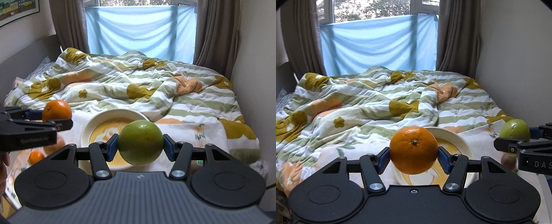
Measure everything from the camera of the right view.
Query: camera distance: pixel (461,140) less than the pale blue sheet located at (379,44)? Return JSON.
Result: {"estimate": true}
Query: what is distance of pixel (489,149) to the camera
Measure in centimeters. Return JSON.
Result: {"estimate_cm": 33.3}
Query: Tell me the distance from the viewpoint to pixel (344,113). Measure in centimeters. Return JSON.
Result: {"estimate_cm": 65.3}
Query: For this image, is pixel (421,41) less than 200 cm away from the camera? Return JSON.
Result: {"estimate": true}
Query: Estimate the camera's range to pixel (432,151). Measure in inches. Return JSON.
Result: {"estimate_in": 5.0}
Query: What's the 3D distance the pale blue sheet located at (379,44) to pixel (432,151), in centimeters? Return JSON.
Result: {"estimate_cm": 139.8}
